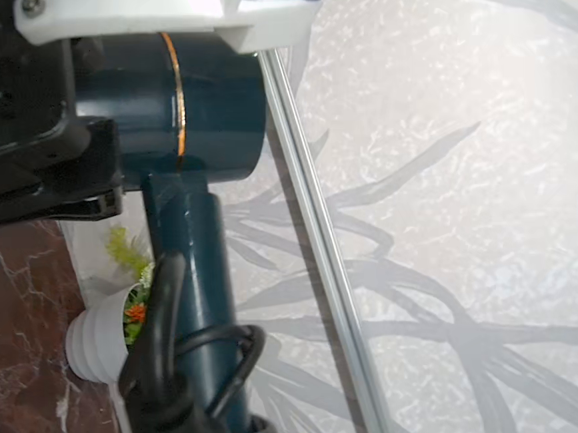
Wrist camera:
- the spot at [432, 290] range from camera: 60.8 centimetres
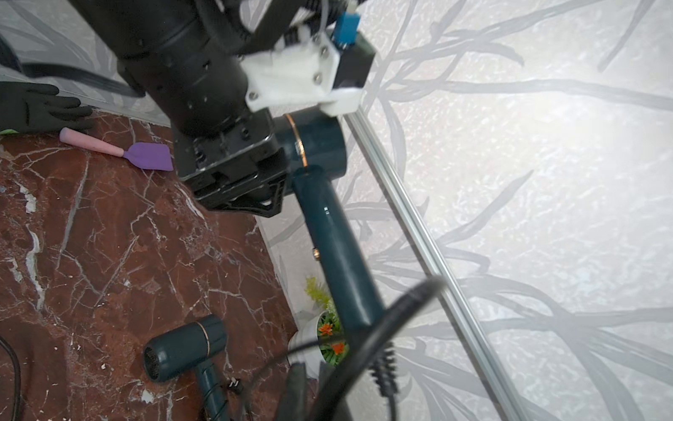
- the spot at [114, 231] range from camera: 47.9 centimetres
